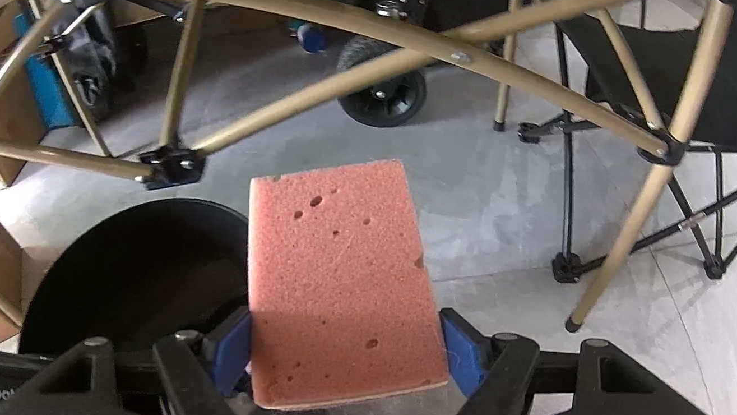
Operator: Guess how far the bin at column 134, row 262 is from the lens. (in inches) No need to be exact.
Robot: 13 inches.
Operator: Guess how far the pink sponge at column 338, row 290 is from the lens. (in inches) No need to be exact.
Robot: 6 inches.
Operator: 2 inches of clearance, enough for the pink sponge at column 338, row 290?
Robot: No.
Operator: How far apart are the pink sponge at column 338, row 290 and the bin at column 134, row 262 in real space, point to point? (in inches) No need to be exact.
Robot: 11 inches.
